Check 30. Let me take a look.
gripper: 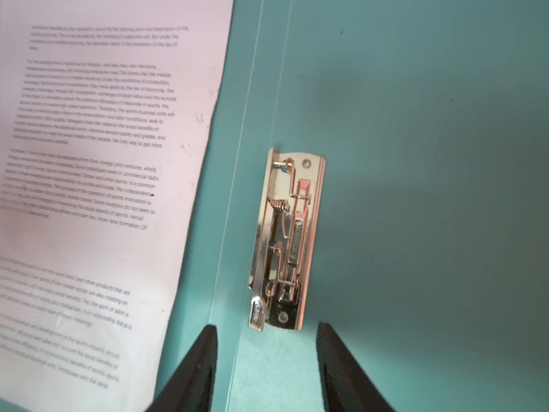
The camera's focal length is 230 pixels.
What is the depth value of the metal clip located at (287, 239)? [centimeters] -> 14.4
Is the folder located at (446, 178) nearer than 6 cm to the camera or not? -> Nope.
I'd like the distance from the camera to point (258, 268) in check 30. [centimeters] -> 14.4
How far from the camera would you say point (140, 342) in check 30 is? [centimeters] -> 15.2
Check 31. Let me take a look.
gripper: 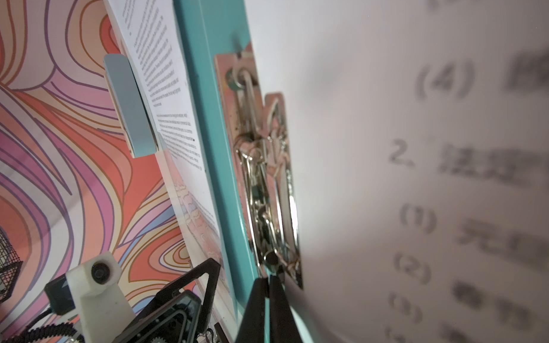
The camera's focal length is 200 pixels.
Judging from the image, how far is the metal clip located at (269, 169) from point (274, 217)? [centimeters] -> 1.9
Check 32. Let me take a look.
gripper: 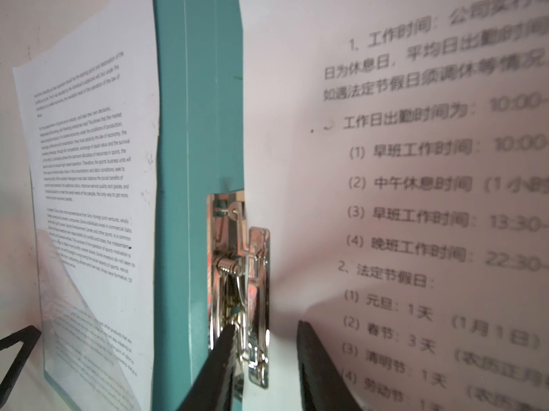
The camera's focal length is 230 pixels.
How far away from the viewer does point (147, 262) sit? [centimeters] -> 14.1
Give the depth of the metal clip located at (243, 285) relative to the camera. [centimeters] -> 10.6
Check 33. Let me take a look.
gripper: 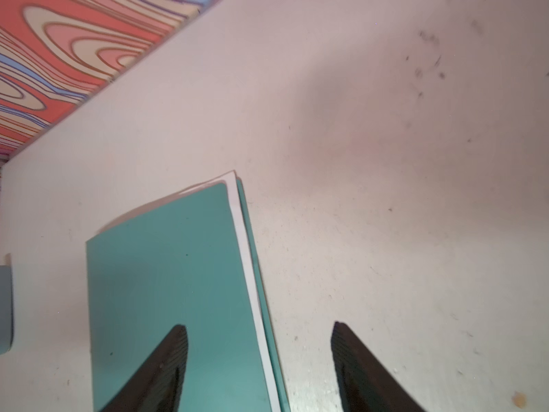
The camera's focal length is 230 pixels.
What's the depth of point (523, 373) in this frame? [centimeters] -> 14.3
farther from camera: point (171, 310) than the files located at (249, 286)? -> Yep.
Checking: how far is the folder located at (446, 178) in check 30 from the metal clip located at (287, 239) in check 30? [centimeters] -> 9.7
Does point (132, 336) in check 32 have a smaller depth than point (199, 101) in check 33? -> Yep.
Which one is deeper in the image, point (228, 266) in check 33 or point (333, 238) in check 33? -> point (228, 266) in check 33
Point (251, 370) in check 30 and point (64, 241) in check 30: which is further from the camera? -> point (64, 241) in check 30
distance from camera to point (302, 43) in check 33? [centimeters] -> 22.2
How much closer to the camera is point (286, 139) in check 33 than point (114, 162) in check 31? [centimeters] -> 22.0
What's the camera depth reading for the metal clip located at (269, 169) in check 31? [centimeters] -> 7.2
